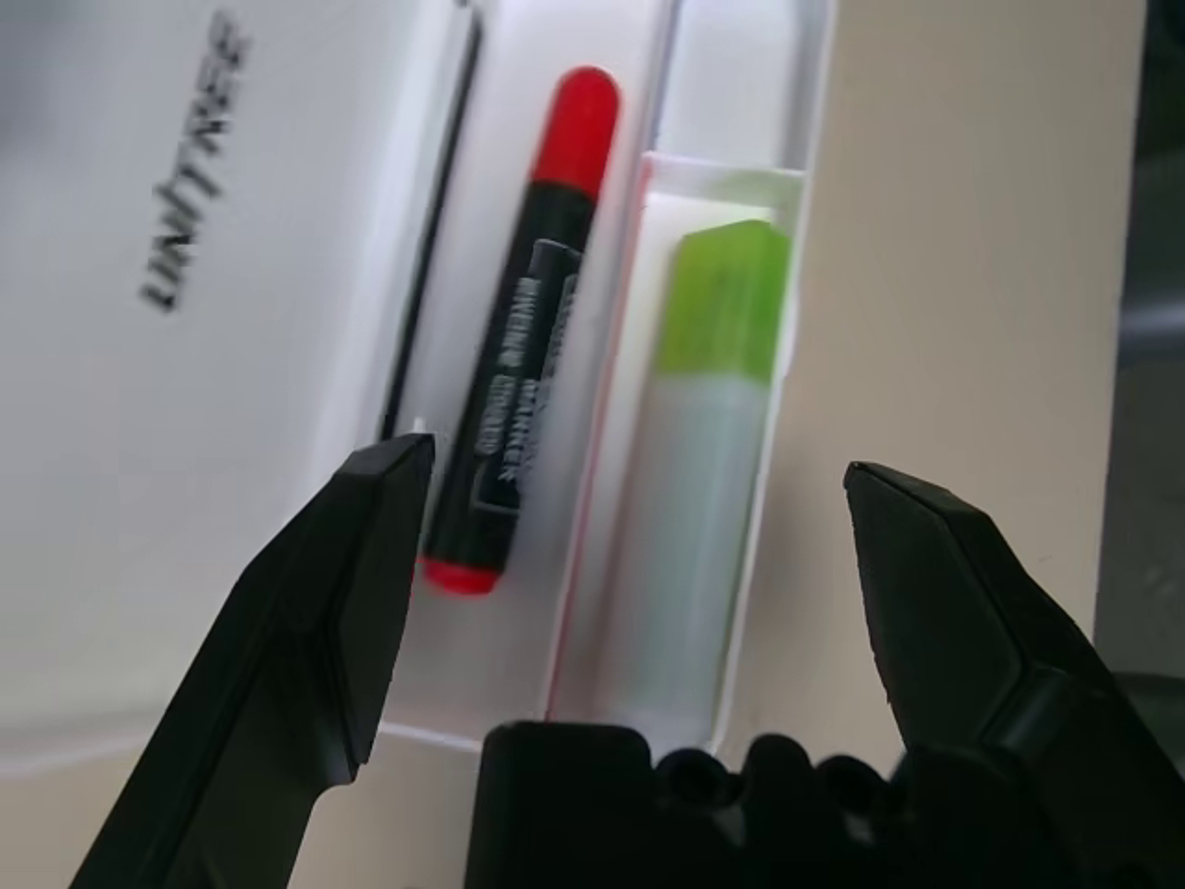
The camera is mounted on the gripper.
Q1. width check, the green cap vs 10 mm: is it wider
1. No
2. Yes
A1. 2

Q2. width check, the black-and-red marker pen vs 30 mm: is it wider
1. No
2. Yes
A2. 1

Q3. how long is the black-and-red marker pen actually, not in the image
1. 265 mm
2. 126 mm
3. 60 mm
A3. 2

